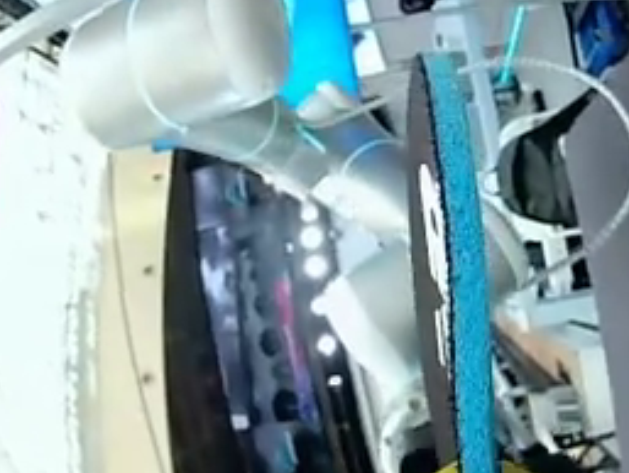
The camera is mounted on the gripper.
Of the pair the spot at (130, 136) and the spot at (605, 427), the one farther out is the spot at (605, 427).
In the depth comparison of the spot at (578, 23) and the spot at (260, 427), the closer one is the spot at (578, 23).
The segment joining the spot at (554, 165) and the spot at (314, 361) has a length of 555 centimetres.
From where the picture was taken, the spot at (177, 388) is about 611 centimetres away.
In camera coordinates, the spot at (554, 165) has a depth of 146 centimetres.
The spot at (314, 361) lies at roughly 664 centimetres from the camera.
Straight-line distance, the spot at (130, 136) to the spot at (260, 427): 696 centimetres.
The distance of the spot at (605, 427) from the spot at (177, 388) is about 516 centimetres.
